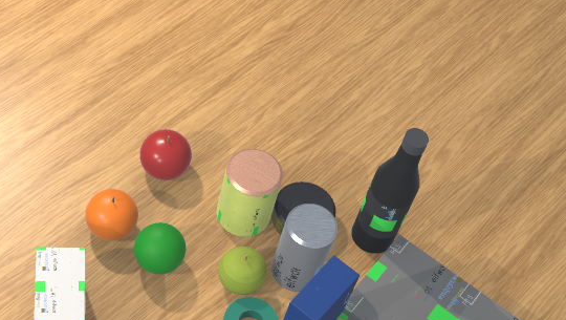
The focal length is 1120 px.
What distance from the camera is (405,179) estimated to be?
141.3 cm

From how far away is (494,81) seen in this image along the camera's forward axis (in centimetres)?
176.6

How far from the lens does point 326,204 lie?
5.026 ft

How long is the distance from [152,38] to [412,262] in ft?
1.72

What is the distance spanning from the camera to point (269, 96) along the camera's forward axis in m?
1.67

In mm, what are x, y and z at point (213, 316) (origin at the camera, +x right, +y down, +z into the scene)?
(-90, 201, 1443)

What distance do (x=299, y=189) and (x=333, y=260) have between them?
241mm

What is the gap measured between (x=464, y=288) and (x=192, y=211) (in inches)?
15.07

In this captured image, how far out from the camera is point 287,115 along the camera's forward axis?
1.65 metres

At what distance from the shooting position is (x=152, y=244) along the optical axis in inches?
55.77

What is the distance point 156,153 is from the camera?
1502 millimetres

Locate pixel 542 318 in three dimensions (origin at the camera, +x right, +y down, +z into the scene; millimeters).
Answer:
(356, 217, 1528)

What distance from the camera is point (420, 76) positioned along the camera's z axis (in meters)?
1.75

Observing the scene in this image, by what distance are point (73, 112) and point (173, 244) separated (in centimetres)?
28.7
